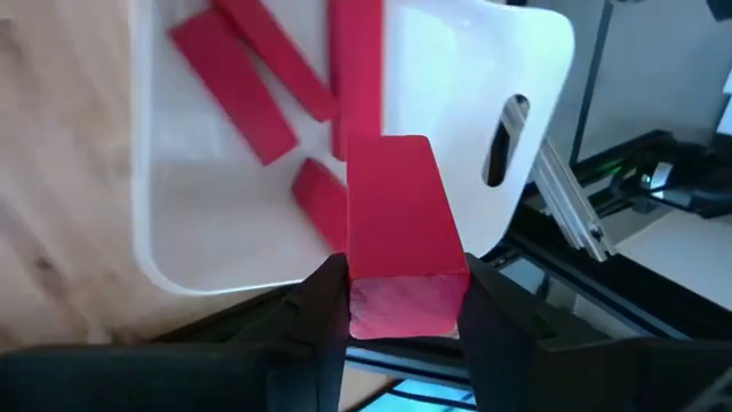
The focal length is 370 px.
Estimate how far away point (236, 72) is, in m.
0.180
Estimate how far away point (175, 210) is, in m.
0.206
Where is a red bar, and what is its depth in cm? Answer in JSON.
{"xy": [204, 38], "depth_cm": 16.8}
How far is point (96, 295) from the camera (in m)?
0.205
